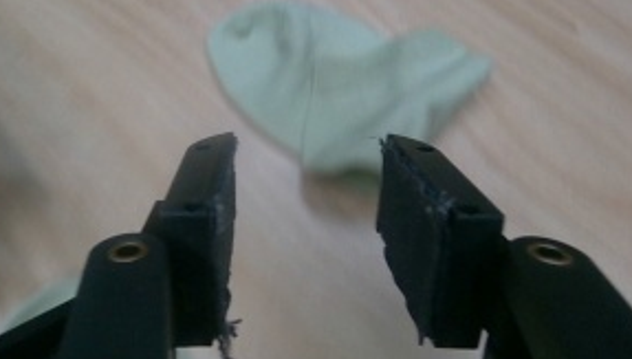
Need the closer of the point at (309,106) and the point at (133,254) to the camera. Answer: point at (133,254)
If I'm looking through this camera, how far away is the point at (313,175) (cm)? Leave out the unit. Answer: 21.4
Looking at this photo, would you say the point at (53,183) is nearer to the camera than the point at (225,153)? Answer: no
What is the distance between the point at (133,254) and the point at (474,258), measured point to point (cm)? Leave out the unit. Answer: 5.2
Camera-to-point at (474,258) range (cm)? Leave out the unit. Answer: 7.7
i need the depth for the point at (419,223)
I need it in cm. Leave out the unit. Answer: 8.5
